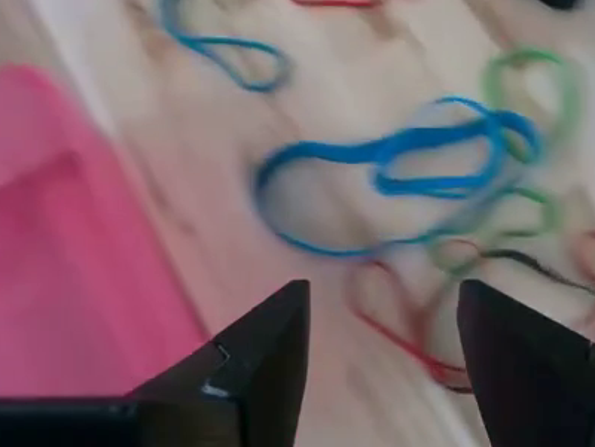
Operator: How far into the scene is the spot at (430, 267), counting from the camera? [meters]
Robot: 0.251
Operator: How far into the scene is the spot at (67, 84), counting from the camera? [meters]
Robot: 0.293
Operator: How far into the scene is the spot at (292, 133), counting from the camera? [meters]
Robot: 0.273
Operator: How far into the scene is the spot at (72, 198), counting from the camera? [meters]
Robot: 0.277
